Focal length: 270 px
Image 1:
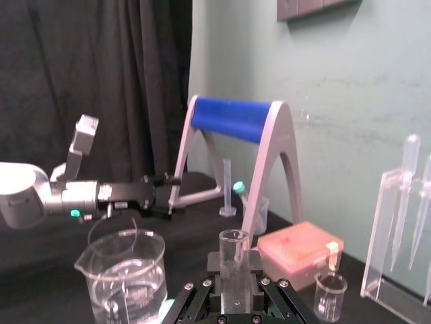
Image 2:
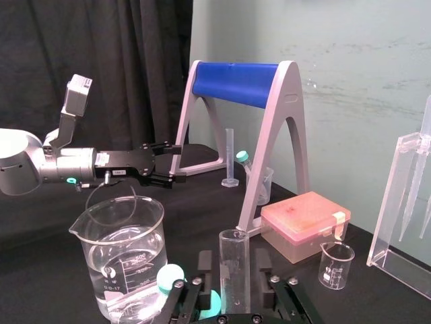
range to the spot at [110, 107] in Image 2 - 1168 mm
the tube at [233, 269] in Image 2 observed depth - 152 mm
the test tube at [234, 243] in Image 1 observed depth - 150 mm
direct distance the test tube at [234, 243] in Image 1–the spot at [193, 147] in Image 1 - 1393 mm
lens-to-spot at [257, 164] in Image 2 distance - 411 mm
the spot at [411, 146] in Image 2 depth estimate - 312 mm
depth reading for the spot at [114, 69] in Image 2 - 1102 mm
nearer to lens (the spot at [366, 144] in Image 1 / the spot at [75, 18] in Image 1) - The spot at [366, 144] in Image 1
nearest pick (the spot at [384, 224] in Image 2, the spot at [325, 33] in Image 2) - The spot at [384, 224] in Image 2
